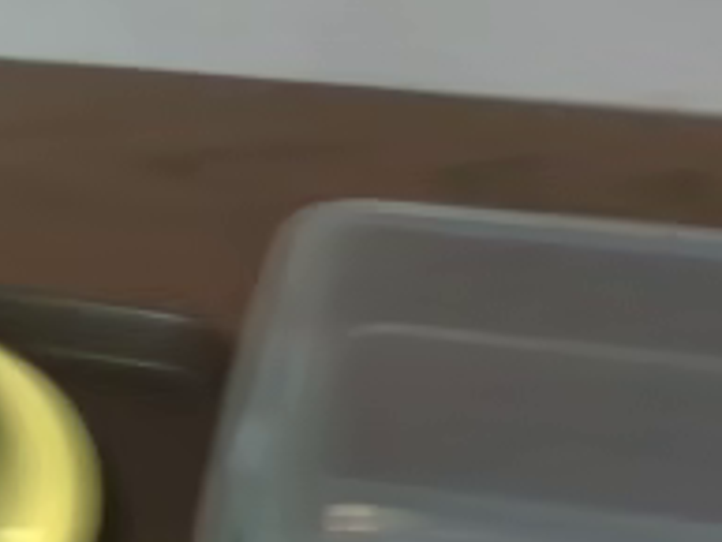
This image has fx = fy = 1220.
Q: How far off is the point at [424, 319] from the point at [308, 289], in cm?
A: About 4.5 centimetres.
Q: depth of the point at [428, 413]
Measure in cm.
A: About 32.9 centimetres.
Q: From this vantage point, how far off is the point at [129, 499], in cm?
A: About 34.9 centimetres.
